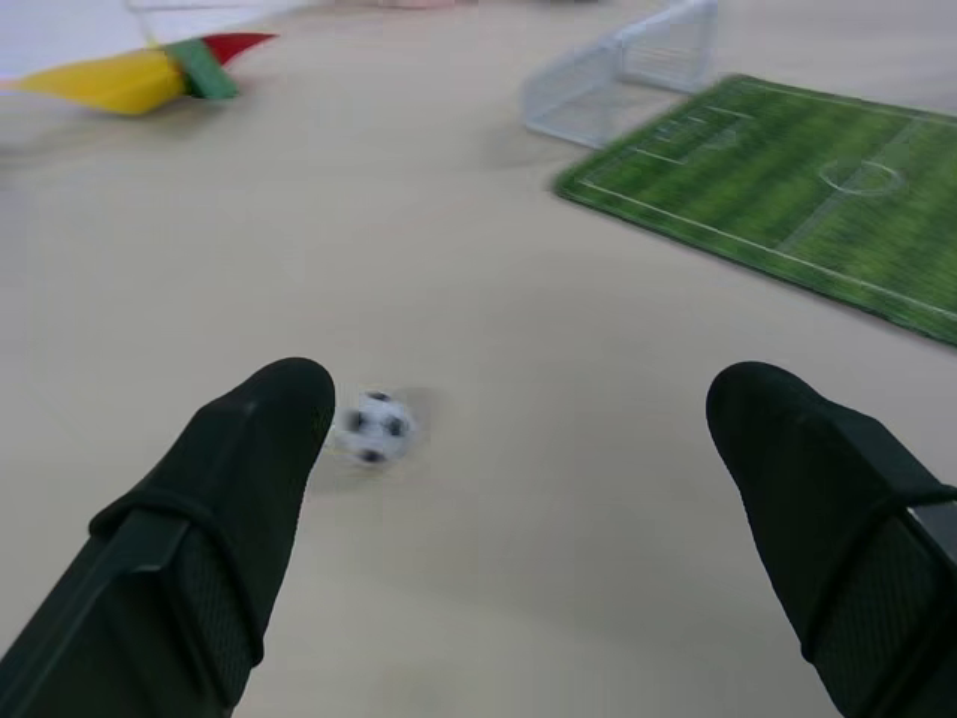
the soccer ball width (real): 0.021 metres.
